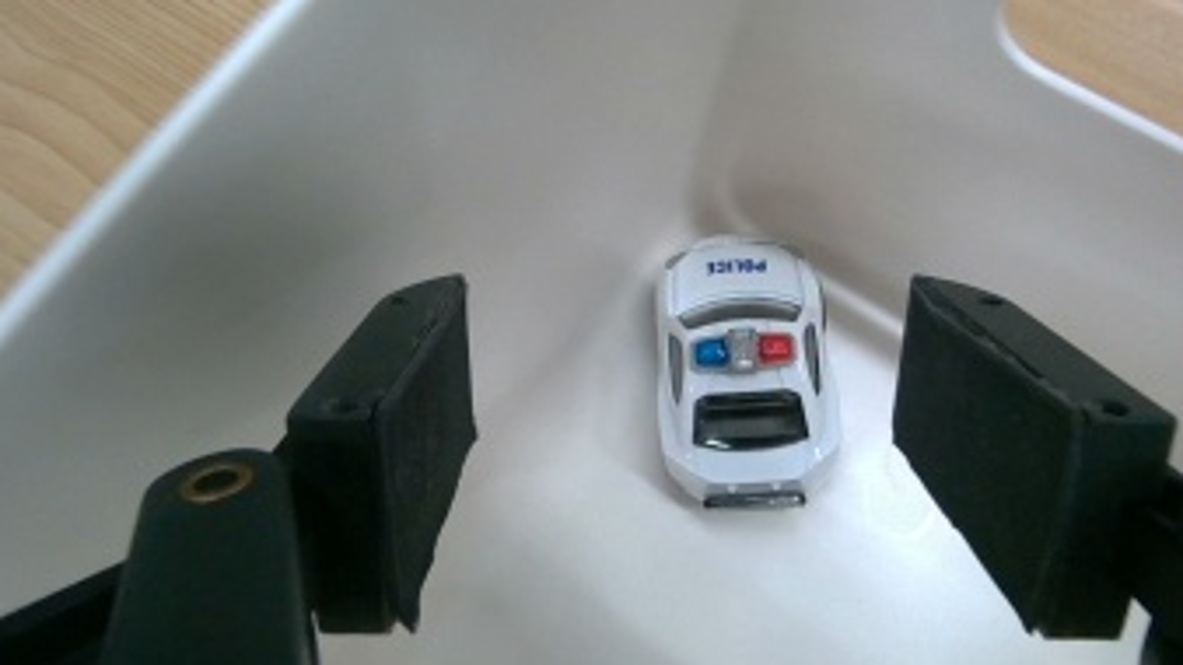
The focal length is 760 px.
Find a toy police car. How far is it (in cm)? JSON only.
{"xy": [740, 376], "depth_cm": 16.3}
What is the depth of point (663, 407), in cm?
17.2
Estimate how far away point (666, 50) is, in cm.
13.0
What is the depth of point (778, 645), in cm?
17.9
